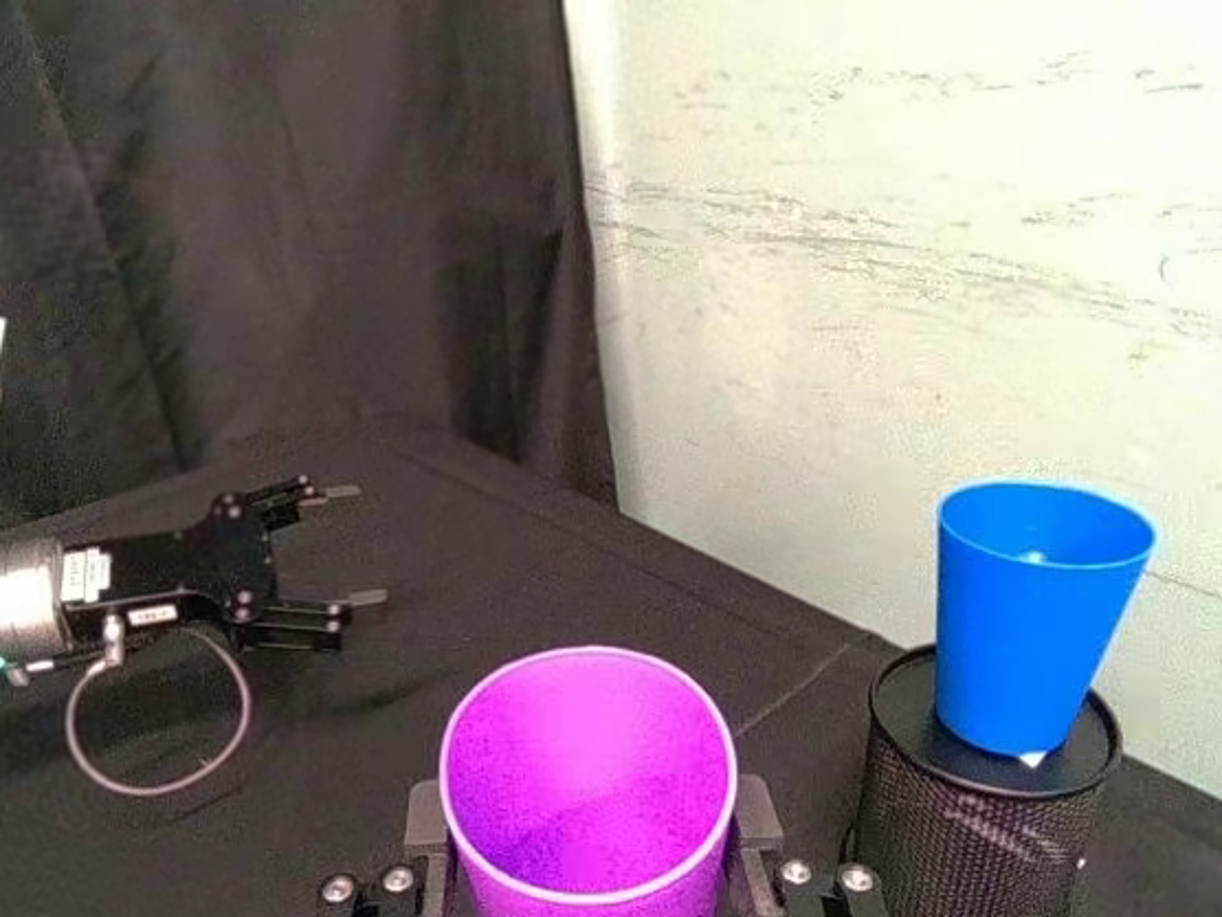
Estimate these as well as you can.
Whats the length of the blue cup at pixel [1014, 669]
A) 145 mm B) 94 mm C) 61 mm
-> B
Can you tell how far the purple cup at pixel [587, 764] is from the camera?
A) 273 mm B) 432 mm C) 108 mm D) 172 mm
-> D
